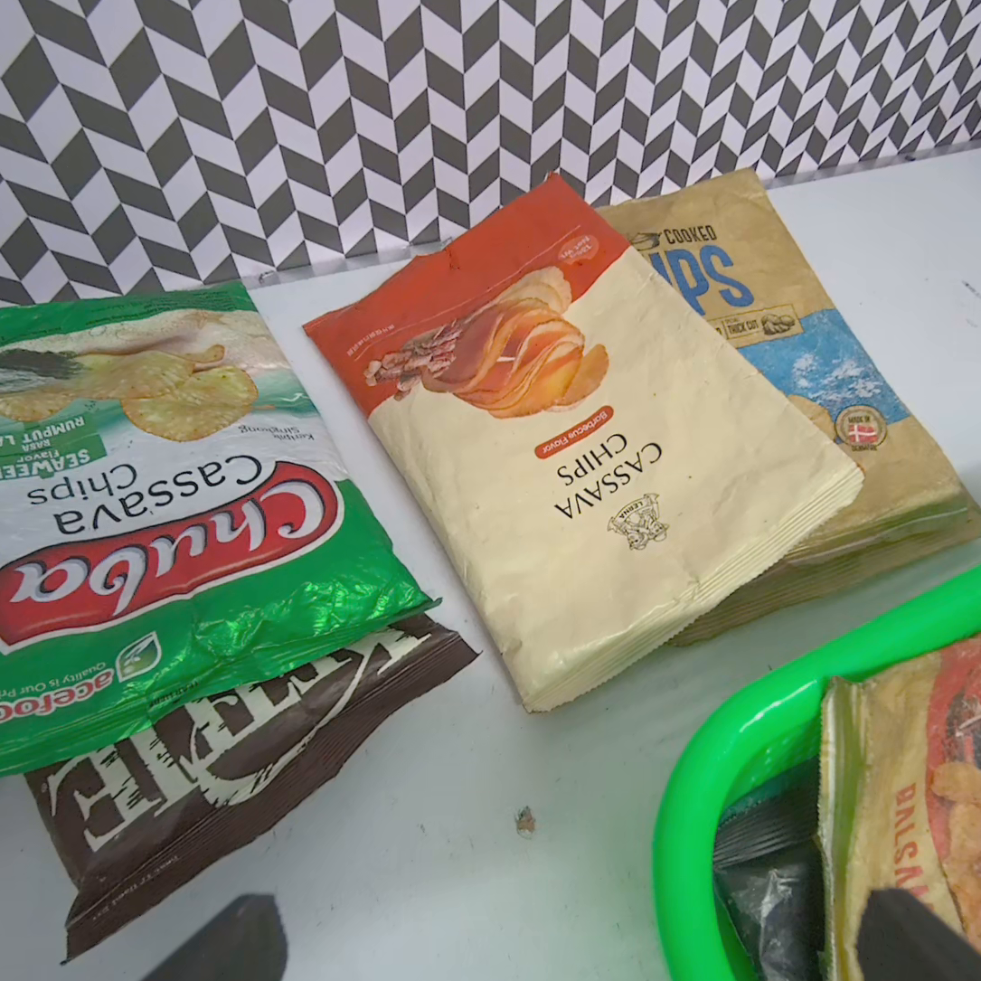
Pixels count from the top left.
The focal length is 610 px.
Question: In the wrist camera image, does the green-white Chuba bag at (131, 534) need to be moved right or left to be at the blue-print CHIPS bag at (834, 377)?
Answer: right

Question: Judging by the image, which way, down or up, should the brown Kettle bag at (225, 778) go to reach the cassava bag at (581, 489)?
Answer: up

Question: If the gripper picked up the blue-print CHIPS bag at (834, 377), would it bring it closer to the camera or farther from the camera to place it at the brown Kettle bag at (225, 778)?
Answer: closer

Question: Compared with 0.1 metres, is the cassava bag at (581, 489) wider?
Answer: Yes.

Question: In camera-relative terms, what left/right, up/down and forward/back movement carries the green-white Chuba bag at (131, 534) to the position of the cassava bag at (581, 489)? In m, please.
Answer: right 0.208; up 0.024; forward 0.049

